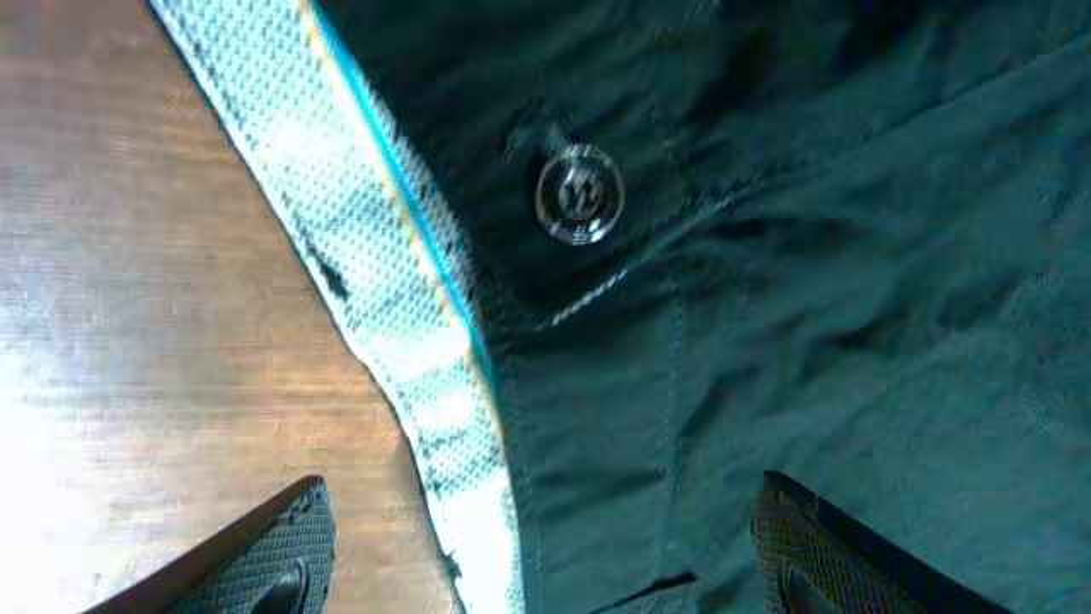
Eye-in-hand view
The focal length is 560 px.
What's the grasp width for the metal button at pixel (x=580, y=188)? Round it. 2 cm.
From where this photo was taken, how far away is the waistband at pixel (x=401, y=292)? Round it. 10 cm.
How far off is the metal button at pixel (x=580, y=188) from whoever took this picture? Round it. 10 cm.
